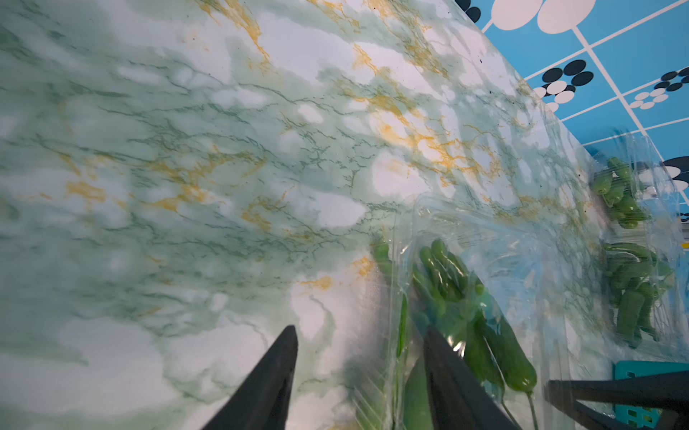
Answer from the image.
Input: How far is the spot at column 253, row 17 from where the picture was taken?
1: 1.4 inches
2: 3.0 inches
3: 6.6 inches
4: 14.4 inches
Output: 3
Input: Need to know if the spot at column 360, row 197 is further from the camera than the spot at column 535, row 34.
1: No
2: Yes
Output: 1
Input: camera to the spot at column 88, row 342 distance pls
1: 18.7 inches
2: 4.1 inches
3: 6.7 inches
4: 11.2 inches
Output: 2
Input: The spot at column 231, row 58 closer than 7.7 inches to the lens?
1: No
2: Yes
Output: 2
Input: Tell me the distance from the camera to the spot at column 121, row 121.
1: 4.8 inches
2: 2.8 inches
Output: 1
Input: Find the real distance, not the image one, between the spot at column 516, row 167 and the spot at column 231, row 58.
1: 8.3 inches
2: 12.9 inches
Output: 2
